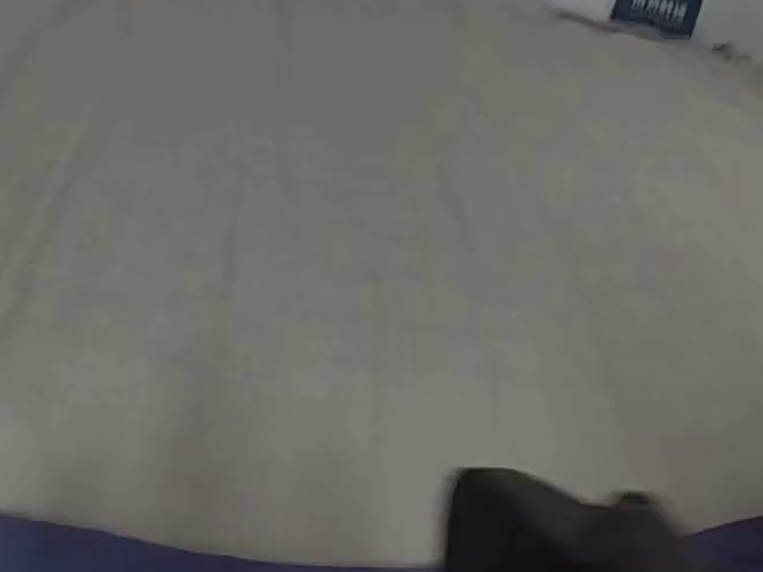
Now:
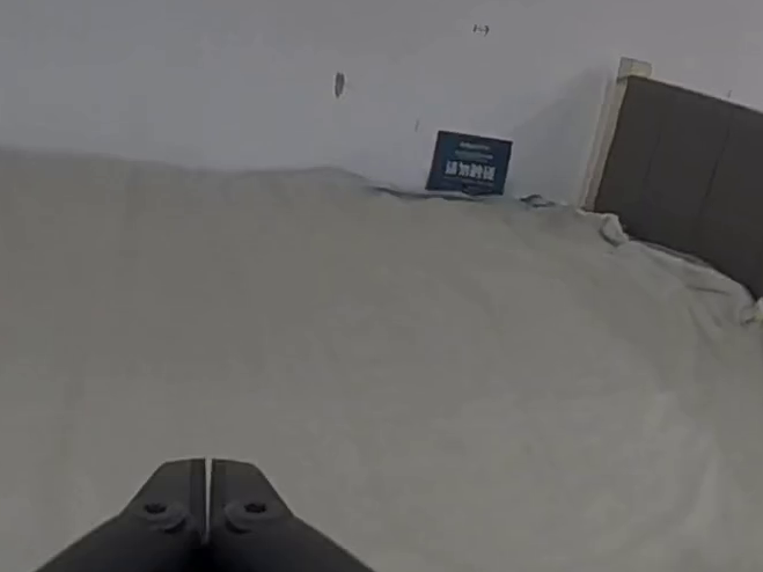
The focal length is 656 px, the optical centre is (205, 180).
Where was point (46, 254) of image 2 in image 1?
[176, 76]
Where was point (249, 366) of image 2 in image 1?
[460, 253]
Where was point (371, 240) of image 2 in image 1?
[572, 78]
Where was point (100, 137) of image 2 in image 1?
out of view
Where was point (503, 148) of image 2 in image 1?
out of view
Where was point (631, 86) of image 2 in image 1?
out of view
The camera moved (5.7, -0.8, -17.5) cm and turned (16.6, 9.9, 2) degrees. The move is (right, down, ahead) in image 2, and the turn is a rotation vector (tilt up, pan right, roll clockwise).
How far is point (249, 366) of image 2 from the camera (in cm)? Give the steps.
In image 1: (460, 253)
Lens distortion: too large to triangulate
Depth by eye ≈ 55.4 cm
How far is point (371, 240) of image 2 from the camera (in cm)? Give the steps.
In image 1: (572, 78)
Lens distortion: too large to triangulate
Depth by eye ≈ 89.4 cm
